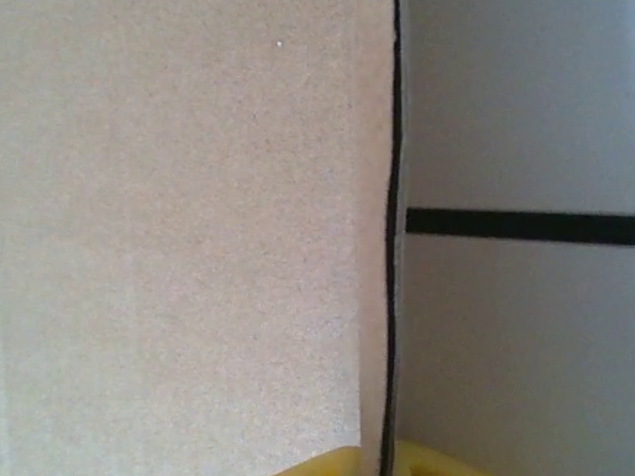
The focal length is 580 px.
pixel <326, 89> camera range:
0.10 m
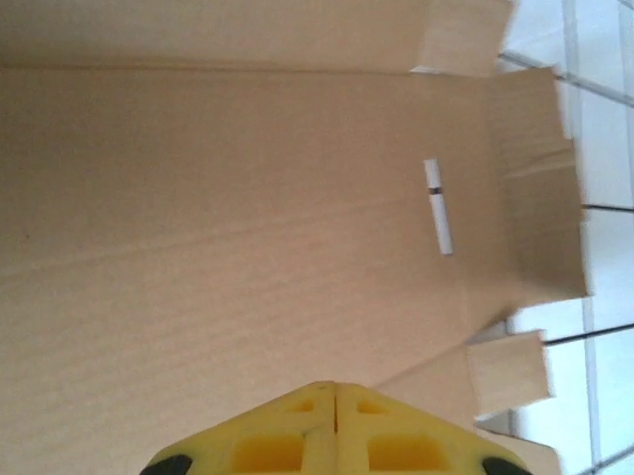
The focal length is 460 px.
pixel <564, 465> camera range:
0.32 m
